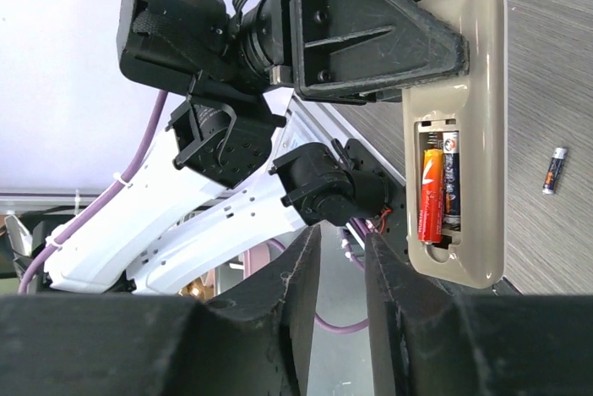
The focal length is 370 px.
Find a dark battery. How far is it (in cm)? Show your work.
Pixel: (449, 178)
Edge pixels: (451, 132), (451, 228)
Size in the image = 228 − 132 = 96 px
Actual size ≈ 4.3 cm
Distance = focal length × actual size ÷ size in the image = 370 × 4.3 ÷ 96 = 16.6 cm
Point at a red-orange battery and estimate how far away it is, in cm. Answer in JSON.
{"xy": [430, 195], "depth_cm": 16.6}
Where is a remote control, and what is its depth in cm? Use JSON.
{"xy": [458, 135], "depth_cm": 15.6}
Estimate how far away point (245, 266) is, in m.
0.73
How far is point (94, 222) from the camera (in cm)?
32.2
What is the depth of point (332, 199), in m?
0.40
